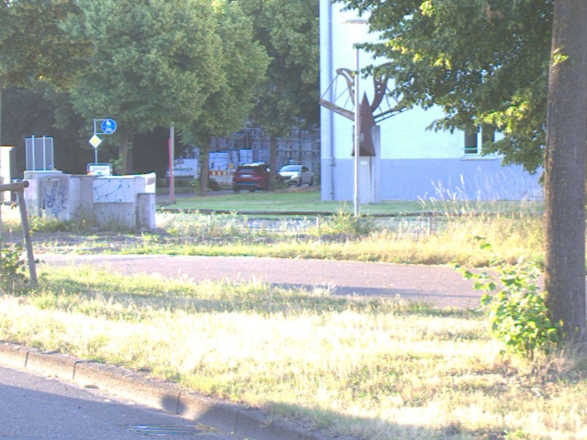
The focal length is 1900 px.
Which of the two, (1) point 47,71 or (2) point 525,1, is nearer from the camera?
(1) point 47,71

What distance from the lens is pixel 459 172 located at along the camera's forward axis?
204ft

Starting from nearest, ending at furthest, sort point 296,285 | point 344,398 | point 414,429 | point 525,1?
point 414,429 < point 344,398 < point 296,285 < point 525,1

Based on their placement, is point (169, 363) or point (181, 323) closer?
point (169, 363)

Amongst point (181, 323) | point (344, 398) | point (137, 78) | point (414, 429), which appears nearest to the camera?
point (414, 429)

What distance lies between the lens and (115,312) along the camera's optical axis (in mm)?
17725

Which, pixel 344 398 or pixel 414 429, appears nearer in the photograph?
pixel 414 429

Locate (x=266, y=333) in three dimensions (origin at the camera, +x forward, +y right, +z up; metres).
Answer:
(14.75, -0.21, -0.87)

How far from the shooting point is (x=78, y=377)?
13131mm

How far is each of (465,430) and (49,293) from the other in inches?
393

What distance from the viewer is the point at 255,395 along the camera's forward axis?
36.5ft

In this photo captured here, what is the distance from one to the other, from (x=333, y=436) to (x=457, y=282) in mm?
11015

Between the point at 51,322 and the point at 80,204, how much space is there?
24.7m

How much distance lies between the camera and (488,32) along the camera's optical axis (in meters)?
24.7

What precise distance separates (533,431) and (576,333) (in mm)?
3172

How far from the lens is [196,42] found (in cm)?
7682

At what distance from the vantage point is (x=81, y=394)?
12.1 meters

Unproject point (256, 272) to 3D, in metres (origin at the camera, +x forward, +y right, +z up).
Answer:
(23.30, -0.45, -0.63)

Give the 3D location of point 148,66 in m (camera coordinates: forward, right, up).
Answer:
(77.47, -5.92, 6.21)

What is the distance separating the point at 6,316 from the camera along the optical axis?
1616 cm

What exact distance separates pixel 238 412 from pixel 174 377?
1.08 metres

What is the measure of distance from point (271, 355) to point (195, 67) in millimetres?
64267

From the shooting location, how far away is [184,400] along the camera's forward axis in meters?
12.0
